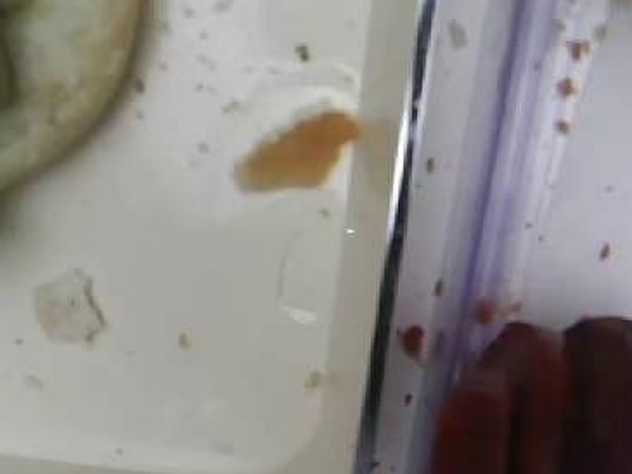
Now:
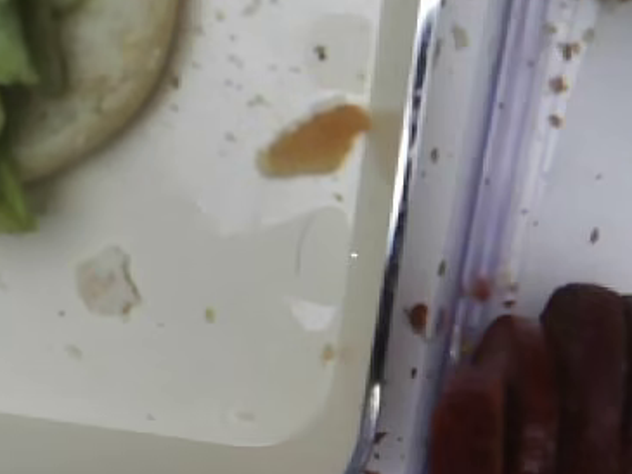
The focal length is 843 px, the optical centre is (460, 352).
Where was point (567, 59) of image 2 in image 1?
[575, 59]
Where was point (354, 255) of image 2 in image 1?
[343, 275]
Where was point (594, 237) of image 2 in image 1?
[605, 253]
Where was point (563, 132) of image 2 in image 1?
[571, 139]
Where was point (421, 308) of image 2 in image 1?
[417, 331]
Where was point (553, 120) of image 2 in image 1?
[560, 126]
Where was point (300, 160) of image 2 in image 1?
[282, 171]
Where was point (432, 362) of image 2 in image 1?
[429, 388]
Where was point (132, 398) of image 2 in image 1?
[99, 431]
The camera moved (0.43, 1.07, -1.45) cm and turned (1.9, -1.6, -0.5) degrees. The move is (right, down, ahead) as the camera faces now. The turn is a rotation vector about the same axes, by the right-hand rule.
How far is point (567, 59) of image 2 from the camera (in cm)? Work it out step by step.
Match in image 1: (575, 59)
Lens distortion: small
With the camera's turn undone = (575, 59) rotated by (-1.9, 1.6, 0.5) degrees = (600, 90)
Parallax in x = 600 - 567 = 33 px
Pixels from centre = 600 - 460 = 140 px
Depth = (focal length · move right - pixels from centre · move ahead) / parallax = (843 · 0.43 - 140 · (-1.45)) / 33 = (362.49 - (-203)) / 33 = 565.49 / 33 = 17.1 cm
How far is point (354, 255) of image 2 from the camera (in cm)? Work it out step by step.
Match in image 1: (343, 275)
Lens distortion: small
With the camera's turn undone = (343, 275) rotated by (-1.9, 1.6, 0.5) degrees = (368, 302)
Parallax in y = 302 - 255 = 47 px
Pixels from centre = 302 - 352 = -50 px
Depth = (focal length · move down - pixels from centre · move ahead) / parallax = (843 · 1.07 - (-50) · (-1.45)) / 47 = (902.01 - 72.5) / 47 = 829.51 / 47 = 17.6 cm
